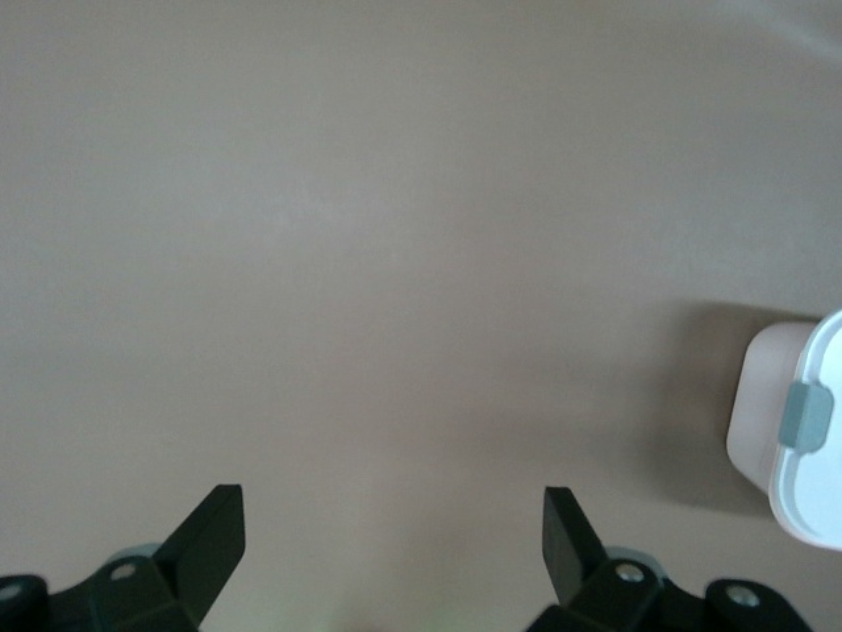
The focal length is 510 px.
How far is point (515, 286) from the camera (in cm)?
63.5
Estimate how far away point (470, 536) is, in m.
0.673
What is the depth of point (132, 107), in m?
0.626
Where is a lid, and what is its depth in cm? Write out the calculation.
Pixel: (805, 487)
Endpoints: (805, 345), (805, 540)
Size in pixels = 540 - 345 = 195 px
Actual size ≈ 19.7 cm
Depth = focal length · actual size / size in pixels = 510 · 19.7 / 195 = 51.5 cm
